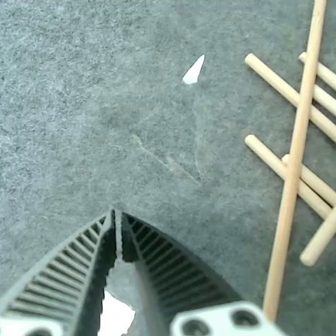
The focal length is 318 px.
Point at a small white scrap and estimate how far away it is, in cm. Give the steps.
Pixel: (194, 69)
Endpoints: (187, 84), (202, 54)
Size in the image = √((202 - 187)² + (84 - 54)²) = 34 px
Actual size ≈ 1.6 cm
Distance from the camera = focal length × actual size / size in the image = 318 × 1.6 / 34 = 15.0 cm
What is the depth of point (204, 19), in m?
0.158
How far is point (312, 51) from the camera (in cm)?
14.4
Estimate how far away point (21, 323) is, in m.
0.075
